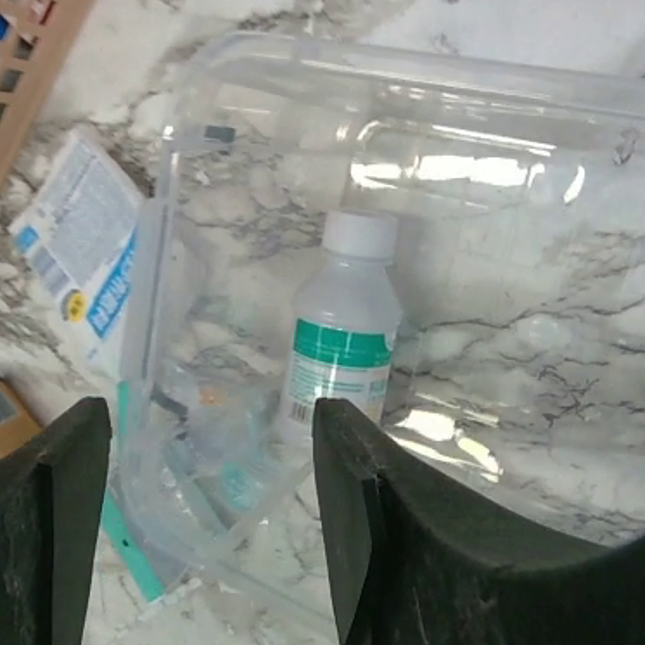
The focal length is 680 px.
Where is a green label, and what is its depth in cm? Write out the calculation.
Pixel: (336, 348)
Edge pixels: (294, 338), (389, 355)
Size in the image = √((389 - 294)² + (355 - 338)²) = 97 px
True size ≈ 3.8 cm
Distance = focal length × true size / size in the image = 680 × 3.8 / 97 = 26.6 cm
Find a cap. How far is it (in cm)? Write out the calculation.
Pixel: (364, 236)
Edge pixels: (323, 229), (395, 238)
Size in the image = √((395 - 323)² + (238 - 229)²) = 73 px
True size ≈ 2.8 cm
Distance = focal length × true size / size in the image = 680 × 2.8 / 73 = 26.1 cm
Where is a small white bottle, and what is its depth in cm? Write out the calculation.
Pixel: (348, 310)
Edge pixels: (297, 323), (394, 336)
Size in the image = √((394 - 297)² + (336 - 323)²) = 98 px
True size ≈ 3.9 cm
Distance = focal length × true size / size in the image = 680 × 3.9 / 98 = 27.1 cm
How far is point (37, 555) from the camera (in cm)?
9.3
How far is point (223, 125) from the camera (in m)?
0.209
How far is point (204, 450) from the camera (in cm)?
35.0
